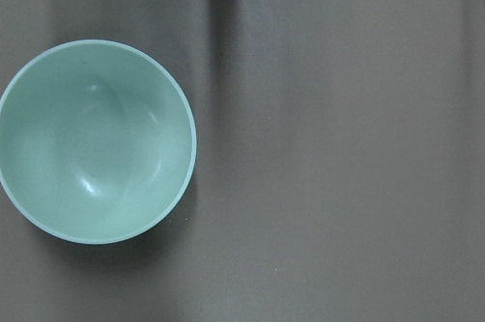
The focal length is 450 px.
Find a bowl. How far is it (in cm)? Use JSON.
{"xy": [94, 132], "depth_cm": 35.0}
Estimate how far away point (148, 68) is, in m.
0.306
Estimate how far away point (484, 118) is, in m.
0.358
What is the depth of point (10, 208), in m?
0.353
